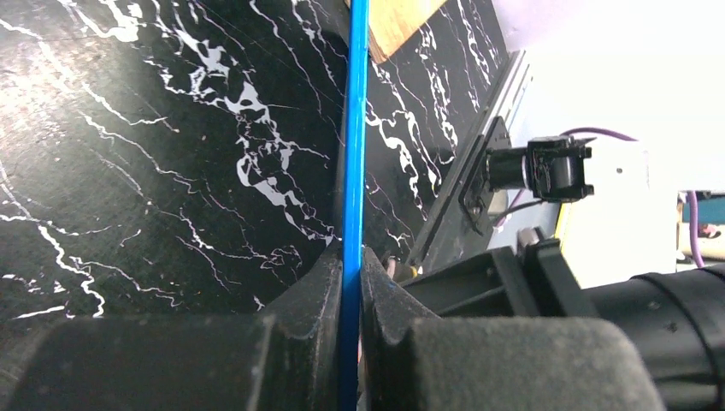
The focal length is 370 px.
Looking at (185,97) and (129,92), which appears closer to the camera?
(129,92)

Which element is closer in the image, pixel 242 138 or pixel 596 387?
pixel 596 387

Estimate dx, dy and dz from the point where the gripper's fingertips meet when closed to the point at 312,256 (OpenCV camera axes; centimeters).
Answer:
(-3.4, 2.2, 16.3)

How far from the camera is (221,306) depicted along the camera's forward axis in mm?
251

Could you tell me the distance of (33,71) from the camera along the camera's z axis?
179 millimetres

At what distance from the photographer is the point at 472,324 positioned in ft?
0.109

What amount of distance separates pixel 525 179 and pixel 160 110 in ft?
1.532

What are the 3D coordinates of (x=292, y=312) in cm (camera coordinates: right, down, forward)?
(-1.3, 2.2, 7.9)

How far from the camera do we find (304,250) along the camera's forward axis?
306mm

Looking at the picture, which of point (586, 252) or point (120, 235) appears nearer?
point (120, 235)

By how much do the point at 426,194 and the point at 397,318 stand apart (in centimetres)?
38.0

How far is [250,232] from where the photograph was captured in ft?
0.882

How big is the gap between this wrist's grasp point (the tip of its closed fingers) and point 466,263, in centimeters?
7.2

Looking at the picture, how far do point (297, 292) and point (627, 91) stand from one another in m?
0.798

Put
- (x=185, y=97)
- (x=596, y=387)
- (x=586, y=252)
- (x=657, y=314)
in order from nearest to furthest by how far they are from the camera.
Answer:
(x=596, y=387) → (x=657, y=314) → (x=185, y=97) → (x=586, y=252)

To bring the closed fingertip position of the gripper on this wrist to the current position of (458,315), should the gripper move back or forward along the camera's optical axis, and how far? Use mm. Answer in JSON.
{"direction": "forward", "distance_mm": 30}

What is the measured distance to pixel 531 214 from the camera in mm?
743

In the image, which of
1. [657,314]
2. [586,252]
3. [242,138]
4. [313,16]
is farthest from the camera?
[586,252]

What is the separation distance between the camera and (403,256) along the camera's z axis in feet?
1.356

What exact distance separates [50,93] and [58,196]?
52 millimetres

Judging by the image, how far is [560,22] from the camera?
62.7 cm

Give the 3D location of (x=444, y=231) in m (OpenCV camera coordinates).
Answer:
(0.116, 0.030, 0.485)

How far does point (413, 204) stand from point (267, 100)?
0.214m

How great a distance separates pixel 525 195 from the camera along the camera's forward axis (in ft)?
2.266

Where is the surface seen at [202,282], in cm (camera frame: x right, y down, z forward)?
(-10.1, 4.8, 24.2)

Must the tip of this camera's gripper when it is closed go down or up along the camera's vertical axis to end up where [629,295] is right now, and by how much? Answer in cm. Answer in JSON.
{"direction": "down", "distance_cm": 1.9}
